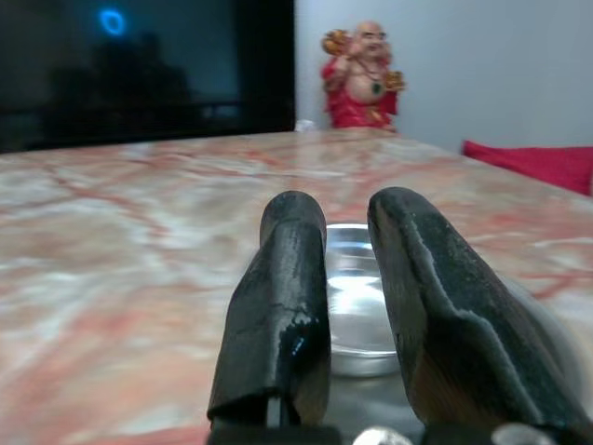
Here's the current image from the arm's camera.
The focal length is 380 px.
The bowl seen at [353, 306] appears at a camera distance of 274 mm.
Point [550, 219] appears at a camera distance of 446 mm.
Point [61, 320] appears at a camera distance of 276 mm.
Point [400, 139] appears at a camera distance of 878 mm.
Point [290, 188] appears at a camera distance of 545 mm.
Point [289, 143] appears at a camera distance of 844 mm.
